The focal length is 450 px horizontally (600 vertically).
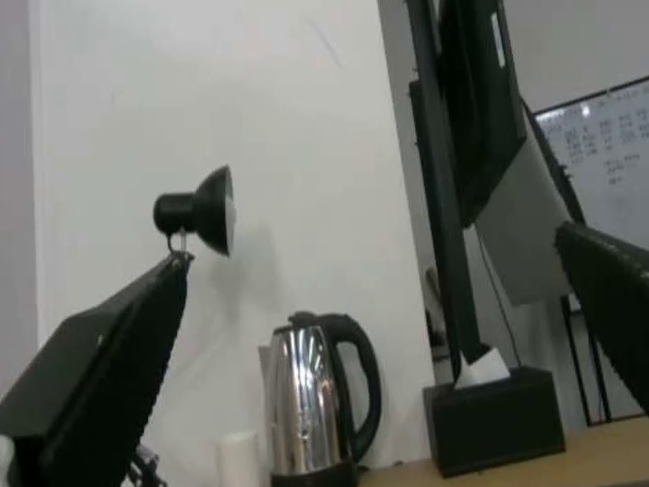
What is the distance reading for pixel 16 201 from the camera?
3.319ft

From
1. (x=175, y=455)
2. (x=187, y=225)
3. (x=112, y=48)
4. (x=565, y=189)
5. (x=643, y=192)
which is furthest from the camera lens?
(x=643, y=192)

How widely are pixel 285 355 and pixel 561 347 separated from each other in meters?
2.631

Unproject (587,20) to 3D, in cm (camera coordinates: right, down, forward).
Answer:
(176.5, -111.7, 286.6)

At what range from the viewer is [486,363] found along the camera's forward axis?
790 millimetres

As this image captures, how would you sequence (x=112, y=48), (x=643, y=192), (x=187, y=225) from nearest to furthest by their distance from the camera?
(x=187, y=225) < (x=112, y=48) < (x=643, y=192)

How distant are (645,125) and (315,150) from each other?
7.890 ft

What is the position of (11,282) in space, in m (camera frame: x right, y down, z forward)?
(-0.685, 0.064, 0.972)

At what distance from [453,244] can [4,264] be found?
98.3 centimetres

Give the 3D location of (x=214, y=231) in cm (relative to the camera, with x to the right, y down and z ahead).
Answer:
(-18.2, -1.5, 73.3)

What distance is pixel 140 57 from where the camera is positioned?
40.81 inches

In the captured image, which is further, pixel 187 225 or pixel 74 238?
pixel 74 238

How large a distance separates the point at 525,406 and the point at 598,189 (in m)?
2.205

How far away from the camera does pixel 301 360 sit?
0.758 meters

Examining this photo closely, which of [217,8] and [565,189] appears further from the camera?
[565,189]

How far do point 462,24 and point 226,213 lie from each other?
23.38 inches

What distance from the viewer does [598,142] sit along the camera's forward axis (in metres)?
2.495

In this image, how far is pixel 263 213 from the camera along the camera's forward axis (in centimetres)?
93.9

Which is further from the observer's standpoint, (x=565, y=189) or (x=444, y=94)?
(x=565, y=189)

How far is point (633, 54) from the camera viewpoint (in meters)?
2.760

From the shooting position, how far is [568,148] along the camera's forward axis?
2.536 meters

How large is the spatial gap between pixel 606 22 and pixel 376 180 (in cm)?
280.2

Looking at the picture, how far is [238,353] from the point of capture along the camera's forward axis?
0.921m
